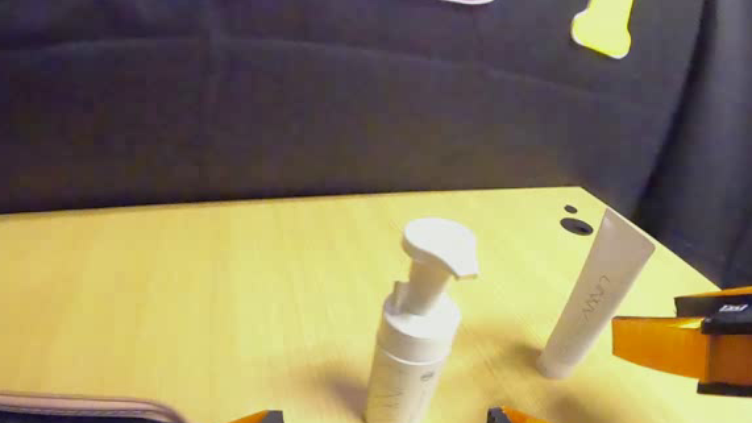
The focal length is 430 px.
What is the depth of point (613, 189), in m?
0.801
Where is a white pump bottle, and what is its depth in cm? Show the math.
Position in the image: (420, 309)
Opposite edges: (382, 318), (453, 337)
Span in the image = sqrt((453 - 382)**2 + (337 - 318)**2) = 73 px
Physical span ~ 4.1 cm
Depth = focal length * physical span / span in the image = 430 * 4.1 / 73 = 24.2 cm
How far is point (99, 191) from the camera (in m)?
0.437
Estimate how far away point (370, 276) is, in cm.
44.7
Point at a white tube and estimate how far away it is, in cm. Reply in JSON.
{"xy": [619, 253], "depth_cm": 27.7}
